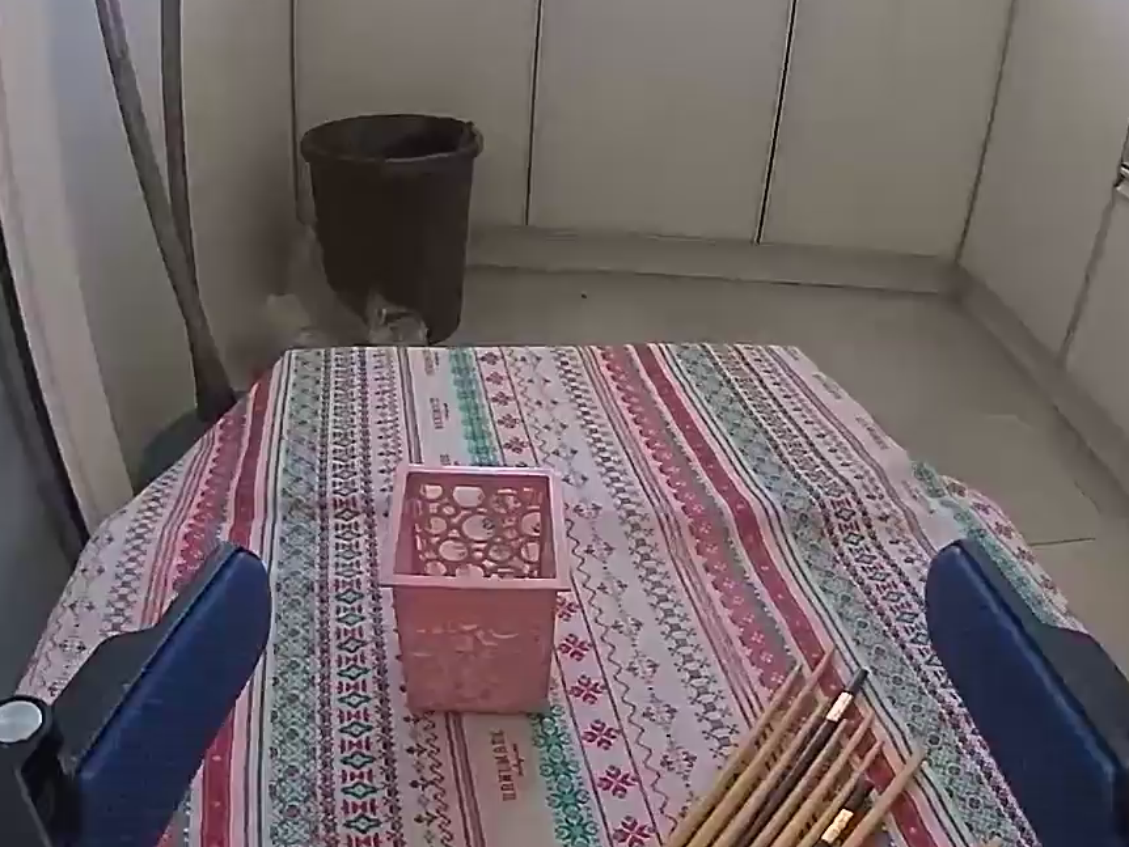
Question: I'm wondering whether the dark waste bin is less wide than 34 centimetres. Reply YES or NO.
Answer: YES

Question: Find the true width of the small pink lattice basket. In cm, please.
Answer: The real-world width of the small pink lattice basket is close to 6.9 centimetres.

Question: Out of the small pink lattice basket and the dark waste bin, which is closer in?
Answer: Looking at the small pink lattice basket and the dark waste bin, the camera sits closer to the small pink lattice basket.

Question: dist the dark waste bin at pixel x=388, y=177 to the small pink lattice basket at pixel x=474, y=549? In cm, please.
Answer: The small pink lattice basket at pixel x=474, y=549 lies at a distance from the dark waste bin at pixel x=388, y=177 of about 72.1 centimetres.

